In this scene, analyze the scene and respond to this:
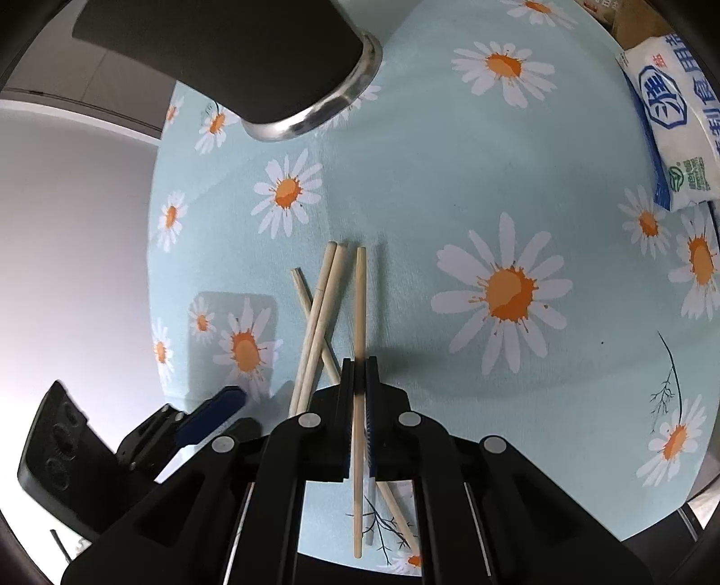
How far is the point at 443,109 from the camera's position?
0.115 meters

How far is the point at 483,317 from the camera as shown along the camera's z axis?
0.367 feet

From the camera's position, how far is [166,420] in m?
0.145

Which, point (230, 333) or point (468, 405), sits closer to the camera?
point (468, 405)

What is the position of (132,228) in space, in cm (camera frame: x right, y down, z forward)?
(-114.1, -35.7, 102.4)

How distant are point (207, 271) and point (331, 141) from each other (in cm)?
12.7

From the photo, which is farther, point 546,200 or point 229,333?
point 229,333

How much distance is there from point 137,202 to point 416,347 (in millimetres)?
1590

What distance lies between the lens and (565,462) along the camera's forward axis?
90 mm

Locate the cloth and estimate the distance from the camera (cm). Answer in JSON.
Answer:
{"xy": [450, 158], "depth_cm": 11.6}

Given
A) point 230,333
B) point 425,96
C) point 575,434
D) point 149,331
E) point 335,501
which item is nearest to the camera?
point 575,434

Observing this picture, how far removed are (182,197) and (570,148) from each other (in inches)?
11.41

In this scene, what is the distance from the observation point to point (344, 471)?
0.213 feet

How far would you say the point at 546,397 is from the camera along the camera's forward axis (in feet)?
0.322

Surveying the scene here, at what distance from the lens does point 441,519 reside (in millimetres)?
41

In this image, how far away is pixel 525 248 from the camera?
0.103 m

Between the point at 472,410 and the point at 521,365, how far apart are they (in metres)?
0.030

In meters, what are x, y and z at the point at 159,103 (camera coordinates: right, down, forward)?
(-0.994, -0.985, 0.850)
